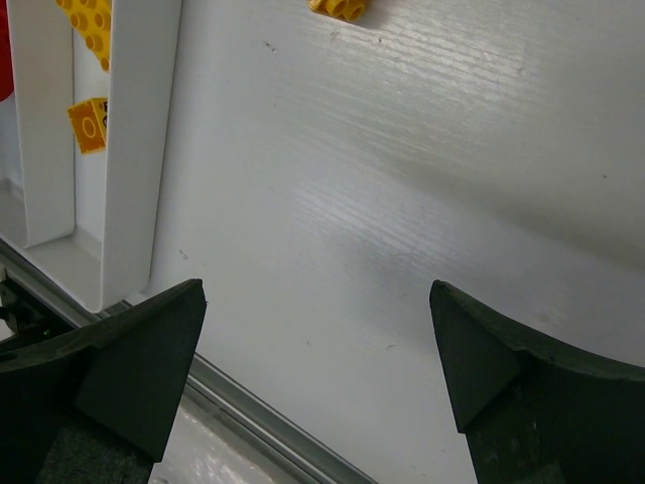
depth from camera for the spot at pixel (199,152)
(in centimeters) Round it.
25
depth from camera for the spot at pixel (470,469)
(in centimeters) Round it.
11
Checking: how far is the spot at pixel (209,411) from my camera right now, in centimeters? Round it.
35
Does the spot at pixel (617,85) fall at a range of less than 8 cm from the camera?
No.
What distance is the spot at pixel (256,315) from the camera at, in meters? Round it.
0.27
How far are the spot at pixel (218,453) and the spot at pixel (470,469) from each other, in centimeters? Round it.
30
